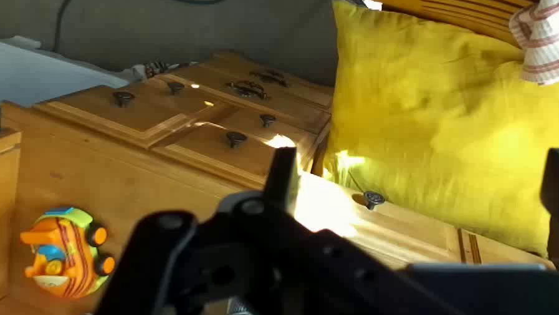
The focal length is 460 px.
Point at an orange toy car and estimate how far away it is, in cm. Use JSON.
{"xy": [64, 257], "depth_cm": 57.8}
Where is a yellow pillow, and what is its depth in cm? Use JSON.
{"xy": [447, 112], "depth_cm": 71.9}
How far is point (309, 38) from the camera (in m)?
1.248
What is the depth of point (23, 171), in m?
0.617
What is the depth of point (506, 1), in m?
0.566
